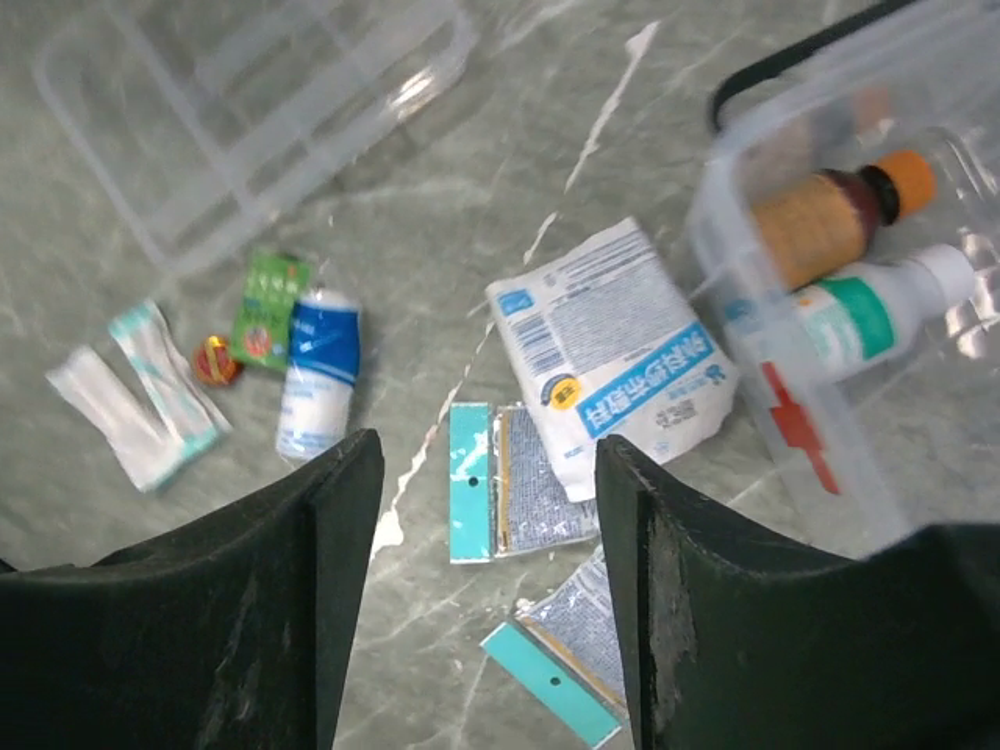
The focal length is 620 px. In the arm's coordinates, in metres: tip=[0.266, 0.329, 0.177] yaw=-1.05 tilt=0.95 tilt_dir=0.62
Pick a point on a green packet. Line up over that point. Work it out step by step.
Green packet: pixel (275, 277)
Spot straight below the gripper: (546, 426)
Offset right in the image ~ -0.139 m
Offset up in the image ~ 0.074 m
Image right, in the arm's axes = (cos(yaw), sin(yaw)) = (cos(-1.05), sin(-1.05)) = (0.498, -0.867)
Image up, in the arm's axes = (-sin(yaw), cos(yaw)) = (0.867, 0.498)
Move = offset right * image right + offset up * image up = -0.139 * (0.498, -0.867) + 0.074 * (0.867, 0.498) = (-0.005, 0.157) m
New position = tip + move = (0.266, 0.329) + (-0.005, 0.157) = (0.261, 0.486) m
Distance to move = sqrt((-0.005)**2 + 0.157**2) = 0.157 m
Already lined up (within 0.02 m)? 0.157 >= 0.02, so no
